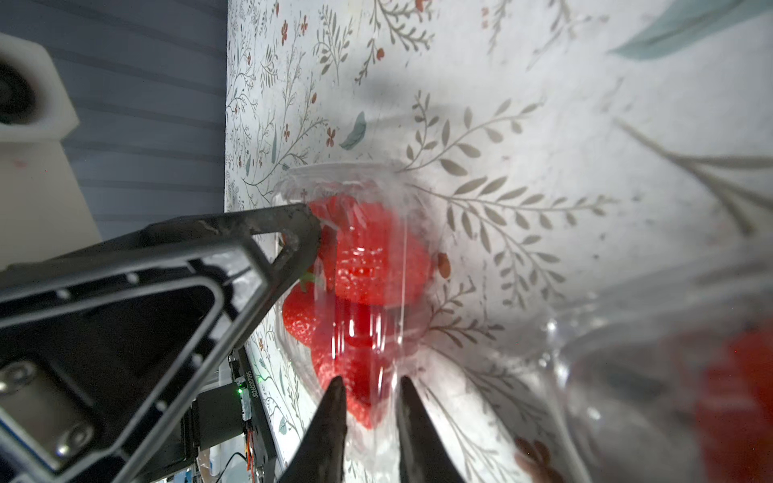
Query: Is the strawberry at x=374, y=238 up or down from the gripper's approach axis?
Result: You'd move up.
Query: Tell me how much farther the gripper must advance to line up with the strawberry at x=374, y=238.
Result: About 22 mm along the axis.
